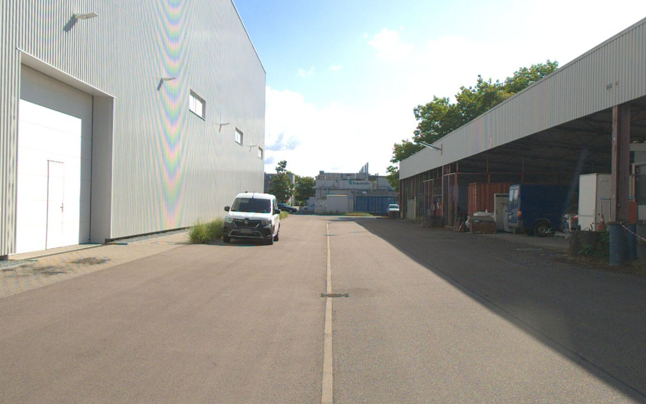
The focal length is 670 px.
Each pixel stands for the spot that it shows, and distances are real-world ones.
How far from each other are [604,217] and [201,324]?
12.4m

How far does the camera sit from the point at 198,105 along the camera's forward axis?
3541cm

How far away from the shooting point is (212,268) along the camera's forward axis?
15.4 meters

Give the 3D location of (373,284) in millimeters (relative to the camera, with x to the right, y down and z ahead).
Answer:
(993, 1554, 13240)

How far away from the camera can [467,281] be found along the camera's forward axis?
13.2 meters

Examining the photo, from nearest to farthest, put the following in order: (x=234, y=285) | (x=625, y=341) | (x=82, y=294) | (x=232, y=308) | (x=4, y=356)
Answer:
(x=4, y=356), (x=625, y=341), (x=232, y=308), (x=82, y=294), (x=234, y=285)

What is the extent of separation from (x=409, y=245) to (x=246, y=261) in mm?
8745

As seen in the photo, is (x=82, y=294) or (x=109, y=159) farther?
(x=109, y=159)

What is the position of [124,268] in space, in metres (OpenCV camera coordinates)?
(-4.29, 1.36, 14.55)

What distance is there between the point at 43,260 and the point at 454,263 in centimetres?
984

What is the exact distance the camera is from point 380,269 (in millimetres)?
15977

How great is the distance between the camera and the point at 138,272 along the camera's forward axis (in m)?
13.9

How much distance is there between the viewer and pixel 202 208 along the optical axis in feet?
118

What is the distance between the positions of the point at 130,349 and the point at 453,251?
15.5 m

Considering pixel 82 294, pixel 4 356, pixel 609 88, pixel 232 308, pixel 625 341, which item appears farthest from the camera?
pixel 609 88

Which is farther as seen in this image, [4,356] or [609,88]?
[609,88]

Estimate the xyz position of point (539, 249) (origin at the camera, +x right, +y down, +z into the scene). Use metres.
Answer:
(7.03, 1.46, 21.51)

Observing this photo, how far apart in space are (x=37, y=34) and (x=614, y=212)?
14.9 meters

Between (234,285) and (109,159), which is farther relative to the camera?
(109,159)

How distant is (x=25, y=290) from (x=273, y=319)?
14.3ft

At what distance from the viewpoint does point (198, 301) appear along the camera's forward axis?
413 inches

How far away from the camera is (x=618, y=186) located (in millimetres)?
17398

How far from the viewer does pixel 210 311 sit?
947 centimetres
